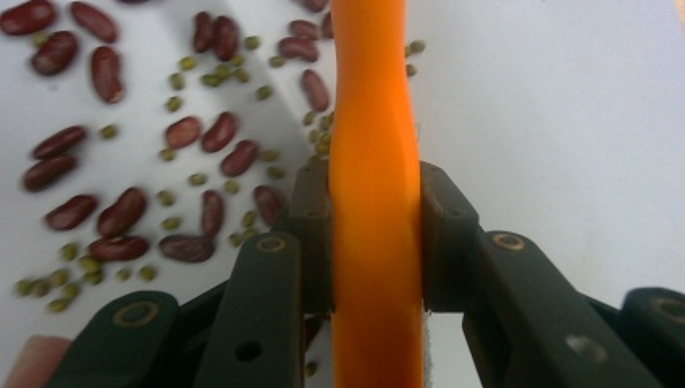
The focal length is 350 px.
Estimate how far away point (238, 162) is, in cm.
12.3
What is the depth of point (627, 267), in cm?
19.4
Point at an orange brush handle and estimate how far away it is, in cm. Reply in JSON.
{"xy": [374, 151], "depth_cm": 7.5}
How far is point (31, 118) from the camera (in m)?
0.105
